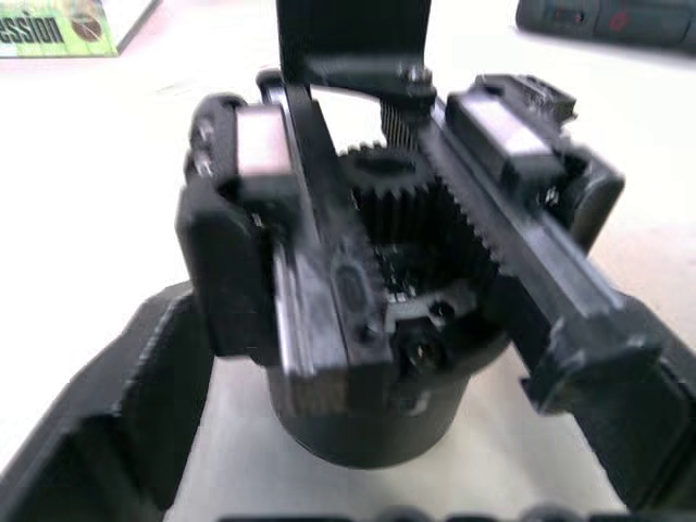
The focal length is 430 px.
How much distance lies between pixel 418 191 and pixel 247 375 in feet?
0.233

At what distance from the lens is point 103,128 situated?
217mm

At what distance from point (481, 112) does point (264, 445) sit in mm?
84

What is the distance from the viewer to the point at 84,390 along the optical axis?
6.1 centimetres

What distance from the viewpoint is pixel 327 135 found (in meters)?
0.075

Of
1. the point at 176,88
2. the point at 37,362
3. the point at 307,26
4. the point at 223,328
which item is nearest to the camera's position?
the point at 223,328

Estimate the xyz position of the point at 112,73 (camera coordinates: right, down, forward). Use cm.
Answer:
(-15.4, -12.3, 27.7)

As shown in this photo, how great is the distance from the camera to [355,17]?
0.271ft

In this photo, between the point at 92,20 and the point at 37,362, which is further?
the point at 92,20

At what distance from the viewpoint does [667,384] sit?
0.059m

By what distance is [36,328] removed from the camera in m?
0.120

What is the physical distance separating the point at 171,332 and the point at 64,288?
0.279 ft

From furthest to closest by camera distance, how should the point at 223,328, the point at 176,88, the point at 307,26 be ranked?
the point at 176,88 > the point at 307,26 > the point at 223,328

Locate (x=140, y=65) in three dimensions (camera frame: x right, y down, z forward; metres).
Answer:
(-0.140, -0.133, 0.287)

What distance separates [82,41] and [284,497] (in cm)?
31.1

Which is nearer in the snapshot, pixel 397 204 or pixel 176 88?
pixel 397 204

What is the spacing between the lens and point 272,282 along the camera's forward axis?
60 mm

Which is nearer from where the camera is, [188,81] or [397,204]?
[397,204]

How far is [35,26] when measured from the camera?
27.0 cm

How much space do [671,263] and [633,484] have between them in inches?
4.21

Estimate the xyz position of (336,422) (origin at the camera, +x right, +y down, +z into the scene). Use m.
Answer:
(-0.002, 0.032, 0.084)

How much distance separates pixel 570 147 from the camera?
0.211 feet

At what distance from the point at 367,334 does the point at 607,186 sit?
0.041 metres
